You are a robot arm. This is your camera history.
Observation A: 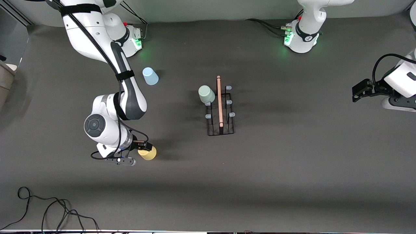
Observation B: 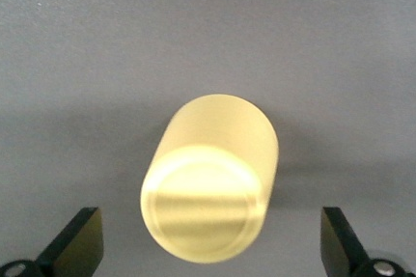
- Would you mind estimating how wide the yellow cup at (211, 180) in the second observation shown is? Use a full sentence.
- The estimated width of the yellow cup at (211, 180) in the second observation shown is 58 millimetres.
